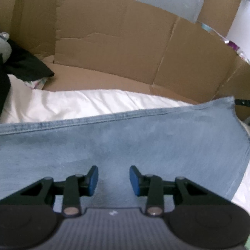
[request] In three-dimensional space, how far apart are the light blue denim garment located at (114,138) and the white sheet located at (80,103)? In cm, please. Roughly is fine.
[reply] 9
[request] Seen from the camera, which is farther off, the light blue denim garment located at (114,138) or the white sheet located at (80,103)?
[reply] white sheet
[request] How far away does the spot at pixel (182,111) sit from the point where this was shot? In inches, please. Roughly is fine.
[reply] 10
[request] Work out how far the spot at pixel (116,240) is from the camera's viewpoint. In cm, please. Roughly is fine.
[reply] 4
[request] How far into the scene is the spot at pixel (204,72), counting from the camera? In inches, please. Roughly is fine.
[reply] 13
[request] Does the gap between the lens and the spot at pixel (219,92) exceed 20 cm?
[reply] yes
